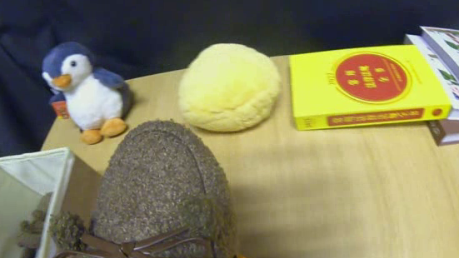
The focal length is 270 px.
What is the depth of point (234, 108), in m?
0.389
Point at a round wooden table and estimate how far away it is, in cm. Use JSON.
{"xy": [416, 229], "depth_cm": 28.1}
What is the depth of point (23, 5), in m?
0.532
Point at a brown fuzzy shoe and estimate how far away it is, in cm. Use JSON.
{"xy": [159, 212], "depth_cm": 12.1}
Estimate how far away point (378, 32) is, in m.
0.501
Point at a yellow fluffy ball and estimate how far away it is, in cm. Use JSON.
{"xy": [229, 87], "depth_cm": 37.6}
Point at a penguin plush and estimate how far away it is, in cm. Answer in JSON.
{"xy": [87, 91], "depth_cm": 44.7}
